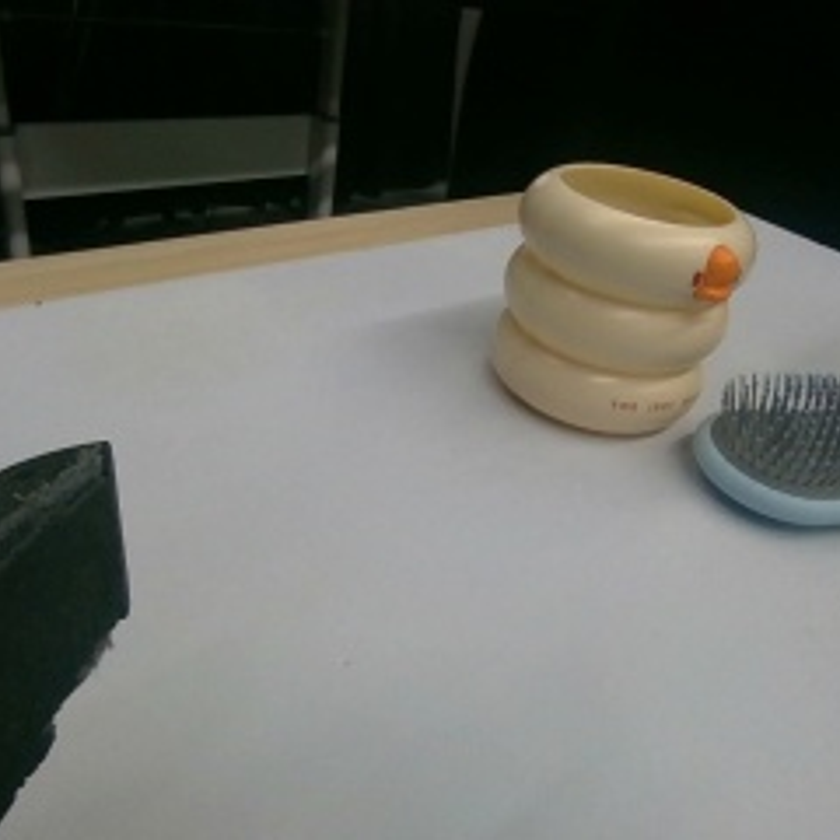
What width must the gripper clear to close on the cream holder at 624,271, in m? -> approx. 0.096 m
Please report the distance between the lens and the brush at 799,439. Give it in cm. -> approx. 32.8 cm
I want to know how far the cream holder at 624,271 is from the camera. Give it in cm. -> approx. 29.9 cm
